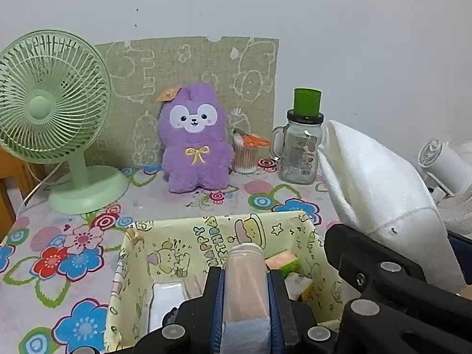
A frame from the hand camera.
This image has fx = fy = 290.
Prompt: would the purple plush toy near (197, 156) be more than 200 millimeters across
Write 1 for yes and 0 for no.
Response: 0

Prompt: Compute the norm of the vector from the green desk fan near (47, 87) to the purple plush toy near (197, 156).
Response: around 292 millimeters

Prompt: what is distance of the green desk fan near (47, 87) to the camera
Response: around 324 millimeters

